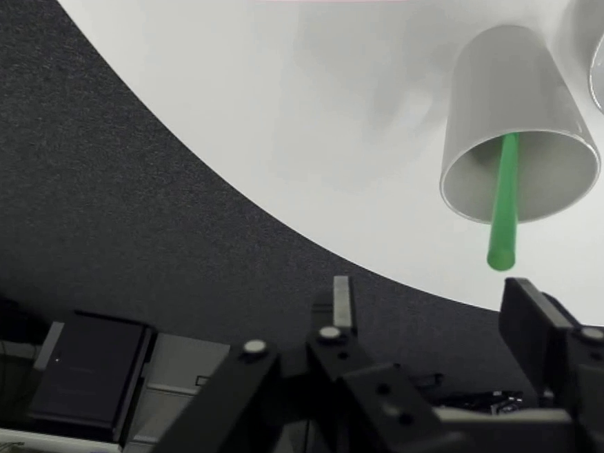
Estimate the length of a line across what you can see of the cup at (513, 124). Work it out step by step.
Actual span ~ 7.8 cm
Opposite edges: (442, 159), (571, 97)
Span in the image = sqrt((571 - 442)**2 + (159 - 97)**2) = 143 px
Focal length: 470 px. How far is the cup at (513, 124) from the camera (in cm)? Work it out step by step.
Distance = focal length * actual span / span in the image = 470 * 7.8 / 143 = 25.6 cm
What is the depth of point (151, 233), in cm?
200.7
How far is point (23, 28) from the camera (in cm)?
118.8
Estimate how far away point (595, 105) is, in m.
0.327
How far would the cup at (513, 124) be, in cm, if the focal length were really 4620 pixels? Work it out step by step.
Distance = focal length * actual span / span in the image = 4620 * 7.8 / 143 = 252.0 cm
